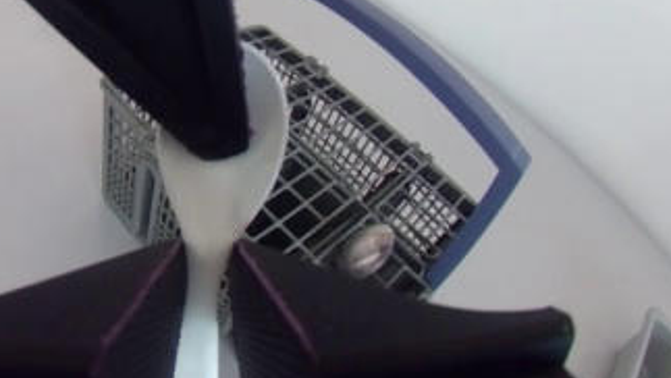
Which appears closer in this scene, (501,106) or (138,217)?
(138,217)

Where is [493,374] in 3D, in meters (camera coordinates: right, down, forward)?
(0.018, 0.020, 0.047)

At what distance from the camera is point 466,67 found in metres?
0.709

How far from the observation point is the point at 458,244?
0.757 feet

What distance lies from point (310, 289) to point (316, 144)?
21.7 cm

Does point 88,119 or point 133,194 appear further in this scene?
point 88,119

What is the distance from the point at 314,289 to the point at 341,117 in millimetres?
258

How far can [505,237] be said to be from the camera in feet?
1.605

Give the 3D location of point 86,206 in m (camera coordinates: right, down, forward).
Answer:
(-0.188, 0.017, 0.325)

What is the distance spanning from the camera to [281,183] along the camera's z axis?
0.839ft

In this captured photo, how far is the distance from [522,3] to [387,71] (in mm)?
240

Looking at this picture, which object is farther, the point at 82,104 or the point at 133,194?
the point at 82,104

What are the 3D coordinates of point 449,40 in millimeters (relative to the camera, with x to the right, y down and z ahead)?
(190, -227, 716)

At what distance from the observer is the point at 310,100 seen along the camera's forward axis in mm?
313

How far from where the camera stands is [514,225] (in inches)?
19.97

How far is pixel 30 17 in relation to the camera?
1.389 ft

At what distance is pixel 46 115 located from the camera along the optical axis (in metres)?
0.358

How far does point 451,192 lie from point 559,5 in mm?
450

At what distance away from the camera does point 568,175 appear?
62.6 centimetres

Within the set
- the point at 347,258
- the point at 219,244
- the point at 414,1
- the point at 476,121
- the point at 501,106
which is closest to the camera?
the point at 219,244

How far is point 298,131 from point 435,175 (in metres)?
0.097

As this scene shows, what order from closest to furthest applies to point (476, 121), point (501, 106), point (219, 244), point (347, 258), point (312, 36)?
point (219, 244) < point (476, 121) < point (347, 258) < point (312, 36) < point (501, 106)

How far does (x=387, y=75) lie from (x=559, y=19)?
278 millimetres
